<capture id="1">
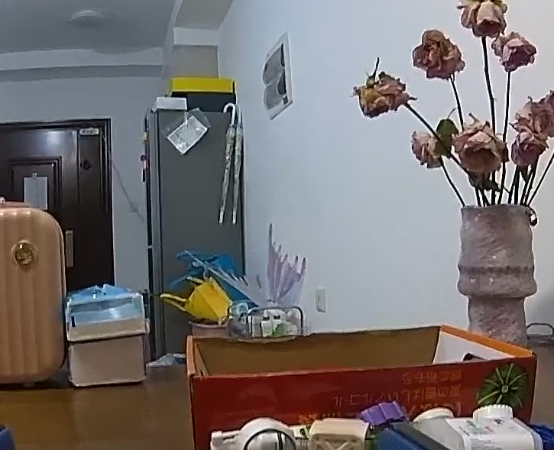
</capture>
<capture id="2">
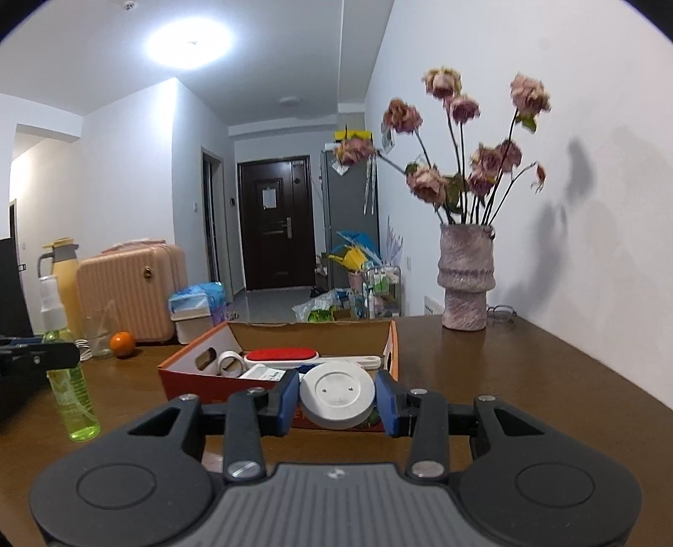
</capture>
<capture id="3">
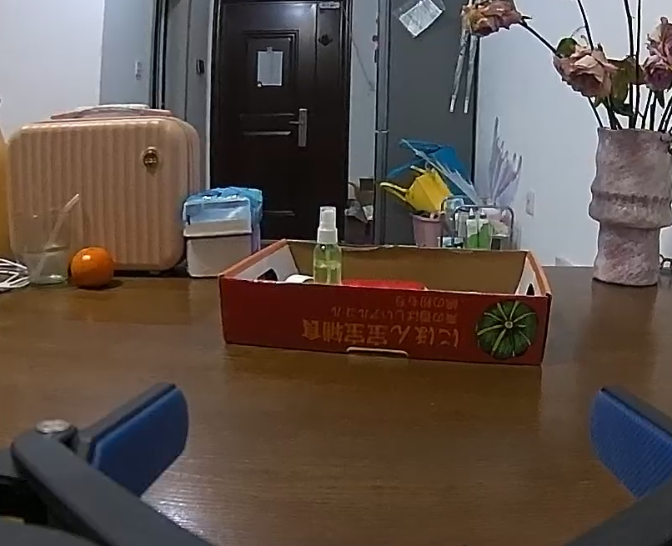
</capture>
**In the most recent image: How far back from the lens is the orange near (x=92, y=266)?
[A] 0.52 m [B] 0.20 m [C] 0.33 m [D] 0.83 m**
D

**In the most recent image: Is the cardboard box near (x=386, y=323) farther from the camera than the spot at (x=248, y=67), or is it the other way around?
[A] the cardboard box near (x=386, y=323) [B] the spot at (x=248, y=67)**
B

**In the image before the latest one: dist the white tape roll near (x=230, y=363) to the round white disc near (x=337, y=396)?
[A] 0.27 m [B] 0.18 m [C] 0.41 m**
C

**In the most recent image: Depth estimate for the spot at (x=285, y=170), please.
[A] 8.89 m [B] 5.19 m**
B

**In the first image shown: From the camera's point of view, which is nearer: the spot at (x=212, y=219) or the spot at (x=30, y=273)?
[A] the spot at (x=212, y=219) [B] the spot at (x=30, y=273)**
B

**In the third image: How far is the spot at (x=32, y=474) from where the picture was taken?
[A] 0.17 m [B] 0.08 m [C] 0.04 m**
B

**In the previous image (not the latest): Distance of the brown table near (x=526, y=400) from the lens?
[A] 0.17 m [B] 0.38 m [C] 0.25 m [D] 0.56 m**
B

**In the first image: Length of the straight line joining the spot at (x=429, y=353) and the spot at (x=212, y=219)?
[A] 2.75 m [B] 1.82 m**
A

